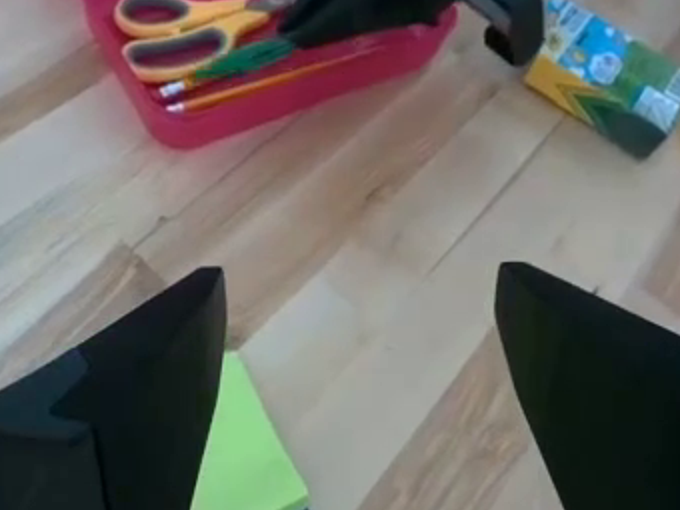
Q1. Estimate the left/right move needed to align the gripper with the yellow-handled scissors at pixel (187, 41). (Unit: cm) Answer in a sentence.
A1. The left-right offset of the yellow-handled scissors at pixel (187, 41) with respect to the end effector is 8 centimeters to the left.

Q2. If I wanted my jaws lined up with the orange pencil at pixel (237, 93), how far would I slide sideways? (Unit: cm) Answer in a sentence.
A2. The horizontal offset in the image from the tool tip to the orange pencil at pixel (237, 93) is 5 centimeters to the left.

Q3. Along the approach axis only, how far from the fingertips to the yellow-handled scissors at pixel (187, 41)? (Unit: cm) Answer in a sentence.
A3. Looking down the gripper's axis, the fingertips are behind the yellow-handled scissors at pixel (187, 41) by 31 centimeters.

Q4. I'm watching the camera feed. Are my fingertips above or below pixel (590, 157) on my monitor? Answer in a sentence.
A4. The fingertips appear below pixel (590, 157) in the picture.

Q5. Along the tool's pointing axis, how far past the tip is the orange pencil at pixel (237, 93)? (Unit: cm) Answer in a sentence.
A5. The remaining forward travel before the fingers are even with the orange pencil at pixel (237, 93) is 27 centimeters.

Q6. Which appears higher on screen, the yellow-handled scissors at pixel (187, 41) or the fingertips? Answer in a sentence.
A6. In the photo, the yellow-handled scissors at pixel (187, 41) appears higher than the fingertips.

